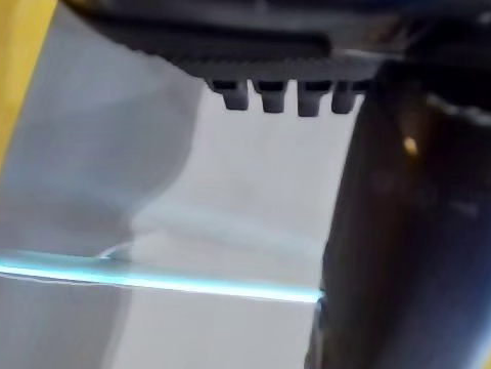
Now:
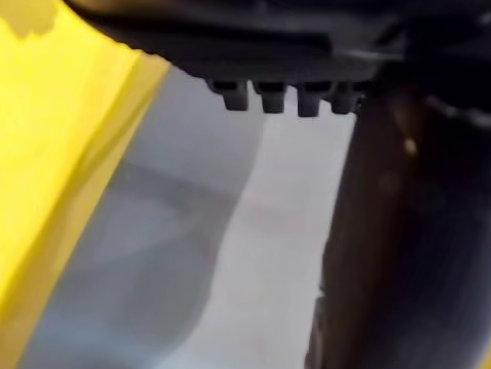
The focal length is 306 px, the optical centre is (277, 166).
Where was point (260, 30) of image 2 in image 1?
on the gripper
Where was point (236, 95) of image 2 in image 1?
on the gripper
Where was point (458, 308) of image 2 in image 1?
on the gripper
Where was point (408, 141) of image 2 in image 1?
on the gripper
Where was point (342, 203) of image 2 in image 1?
on the gripper
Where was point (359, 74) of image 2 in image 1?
on the gripper
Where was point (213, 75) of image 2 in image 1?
on the gripper
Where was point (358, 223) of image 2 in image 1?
on the gripper
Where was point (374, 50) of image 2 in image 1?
on the gripper
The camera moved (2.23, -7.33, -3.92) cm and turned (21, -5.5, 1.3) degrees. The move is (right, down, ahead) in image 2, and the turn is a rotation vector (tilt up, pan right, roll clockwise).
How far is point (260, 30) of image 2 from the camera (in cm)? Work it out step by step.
Match in image 1: it moves with the camera, so can't triangulate
Estimated depth ≈ 5.1 cm
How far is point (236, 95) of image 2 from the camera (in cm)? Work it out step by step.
Match in image 1: it moves with the camera, so can't triangulate
Estimated depth ≈ 9.5 cm
